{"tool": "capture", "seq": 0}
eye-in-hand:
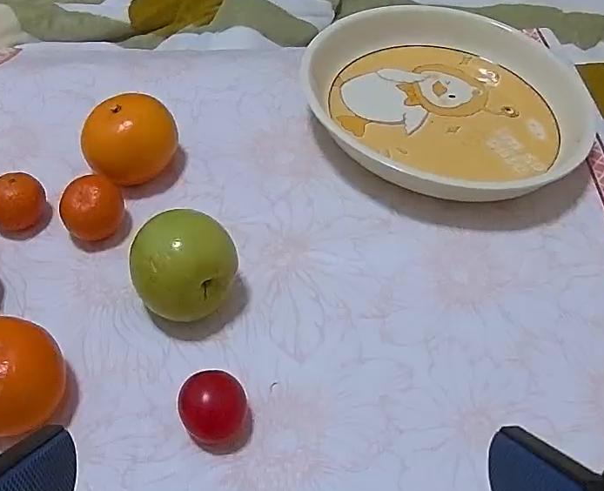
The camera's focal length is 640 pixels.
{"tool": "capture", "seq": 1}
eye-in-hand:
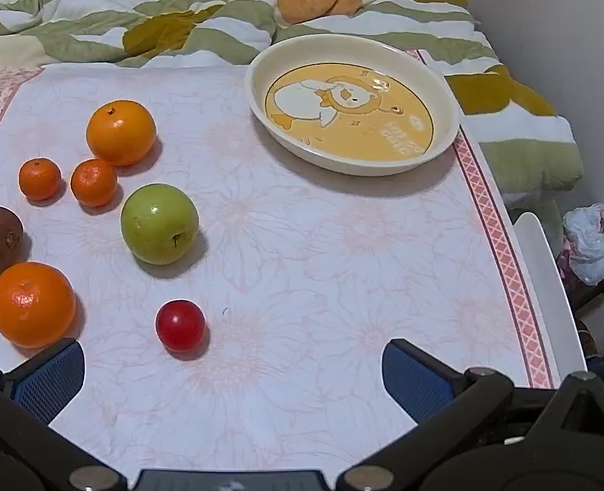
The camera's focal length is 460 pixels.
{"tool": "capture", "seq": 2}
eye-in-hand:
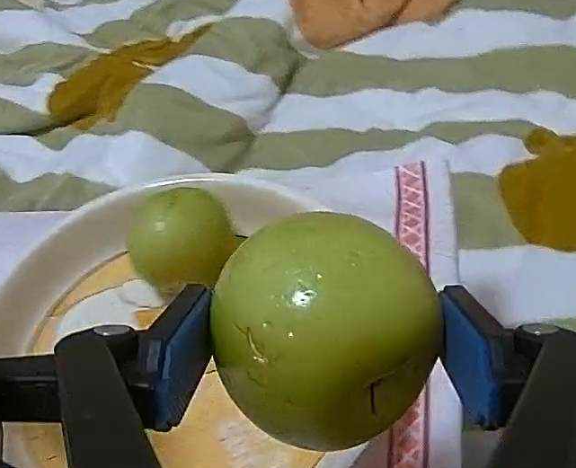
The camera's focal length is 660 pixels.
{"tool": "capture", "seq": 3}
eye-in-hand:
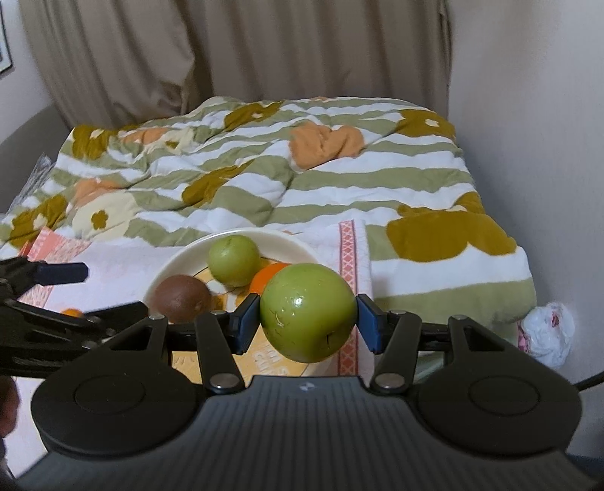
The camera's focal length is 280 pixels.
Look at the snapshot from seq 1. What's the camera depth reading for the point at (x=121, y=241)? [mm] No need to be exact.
331 millimeters.
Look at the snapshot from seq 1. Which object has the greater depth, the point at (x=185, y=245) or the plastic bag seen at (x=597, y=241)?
The plastic bag seen at (x=597, y=241).
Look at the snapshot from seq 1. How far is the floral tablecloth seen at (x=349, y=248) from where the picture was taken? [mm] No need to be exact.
351 millimeters.
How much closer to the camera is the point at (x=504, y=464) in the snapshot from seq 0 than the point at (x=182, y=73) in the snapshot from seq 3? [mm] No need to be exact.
889 millimeters.
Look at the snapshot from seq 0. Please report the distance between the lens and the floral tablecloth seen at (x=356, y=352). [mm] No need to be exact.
323 millimeters.
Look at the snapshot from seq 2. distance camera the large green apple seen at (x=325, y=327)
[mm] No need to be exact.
121 millimeters.
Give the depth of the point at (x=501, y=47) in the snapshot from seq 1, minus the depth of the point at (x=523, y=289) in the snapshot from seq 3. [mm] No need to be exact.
791 millimeters.
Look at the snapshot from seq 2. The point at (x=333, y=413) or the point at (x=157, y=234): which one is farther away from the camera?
The point at (x=157, y=234).
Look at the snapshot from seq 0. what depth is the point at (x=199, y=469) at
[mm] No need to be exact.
280 millimeters.
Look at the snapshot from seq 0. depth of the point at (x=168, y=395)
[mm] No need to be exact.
304 millimeters.
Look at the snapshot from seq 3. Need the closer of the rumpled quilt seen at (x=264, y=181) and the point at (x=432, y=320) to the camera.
The point at (x=432, y=320).
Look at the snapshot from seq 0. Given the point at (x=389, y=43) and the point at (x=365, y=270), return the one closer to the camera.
The point at (x=365, y=270).
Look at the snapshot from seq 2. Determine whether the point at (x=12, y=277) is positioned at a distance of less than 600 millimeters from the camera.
Yep.
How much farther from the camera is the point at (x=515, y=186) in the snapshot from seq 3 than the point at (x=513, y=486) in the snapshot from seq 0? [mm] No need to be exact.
503 millimeters.
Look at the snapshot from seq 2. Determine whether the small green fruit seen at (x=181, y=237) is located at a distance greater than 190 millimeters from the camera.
Yep.
